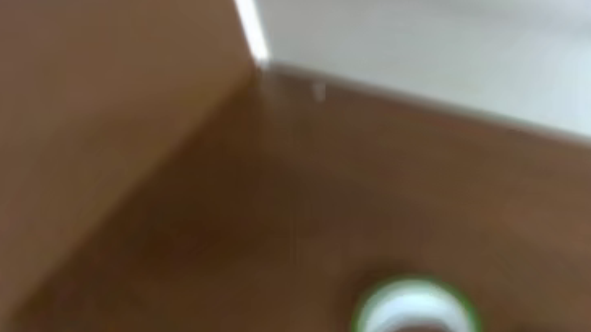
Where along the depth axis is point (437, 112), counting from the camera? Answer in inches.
23.7 in from the camera.

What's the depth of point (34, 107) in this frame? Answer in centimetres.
I'd say 49.6 cm.

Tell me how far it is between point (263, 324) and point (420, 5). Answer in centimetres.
It's about 35.2 cm.

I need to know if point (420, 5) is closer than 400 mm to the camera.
No

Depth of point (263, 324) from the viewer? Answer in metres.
Looks like 0.453 m.

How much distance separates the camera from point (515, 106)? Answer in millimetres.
551 mm from the camera.

